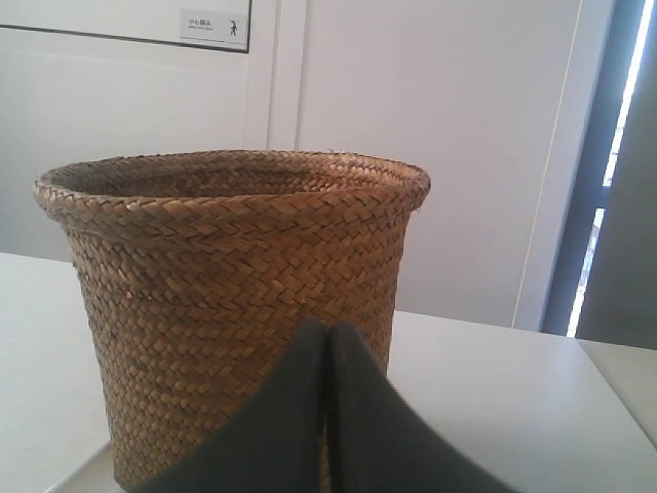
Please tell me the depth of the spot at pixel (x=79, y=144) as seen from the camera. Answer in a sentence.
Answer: The photo places the spot at pixel (x=79, y=144) at a depth of 1.095 m.
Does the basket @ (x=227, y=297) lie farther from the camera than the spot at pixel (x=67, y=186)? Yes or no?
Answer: No
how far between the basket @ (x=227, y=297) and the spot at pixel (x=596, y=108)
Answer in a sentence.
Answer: Taking depth into account, the basket @ (x=227, y=297) and the spot at pixel (x=596, y=108) are 0.852 m apart.
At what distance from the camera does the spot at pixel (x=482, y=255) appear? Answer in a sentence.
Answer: The spot at pixel (x=482, y=255) is at a depth of 0.981 m.
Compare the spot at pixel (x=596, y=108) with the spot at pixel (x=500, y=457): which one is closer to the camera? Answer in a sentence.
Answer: Of the spot at pixel (x=596, y=108) and the spot at pixel (x=500, y=457), the shallower in depth is the spot at pixel (x=500, y=457).
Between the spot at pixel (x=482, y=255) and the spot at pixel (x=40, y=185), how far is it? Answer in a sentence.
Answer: From the spot at pixel (x=40, y=185) to the spot at pixel (x=482, y=255) it is 0.841 m.
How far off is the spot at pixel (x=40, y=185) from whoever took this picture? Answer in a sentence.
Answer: Relative to the camera, the spot at pixel (x=40, y=185) sits at a depth of 0.281 m.
